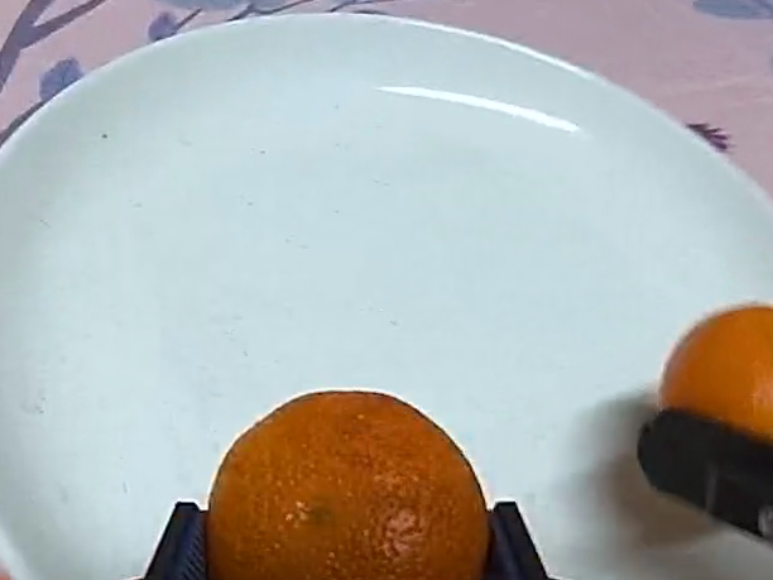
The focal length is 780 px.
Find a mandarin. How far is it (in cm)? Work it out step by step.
Location: (349, 530)
Edge pixels: (206, 532), (489, 532)
Apparent size = 489 - 206 = 283 px
Physical size ≈ 4.2 cm
Depth = focal length * physical size / apparent size = 780 * 4.2 / 283 = 11.6 cm
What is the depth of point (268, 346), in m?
0.20
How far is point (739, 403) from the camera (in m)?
0.14
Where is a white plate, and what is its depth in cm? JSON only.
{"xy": [305, 262], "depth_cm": 22.6}
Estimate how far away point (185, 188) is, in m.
0.23
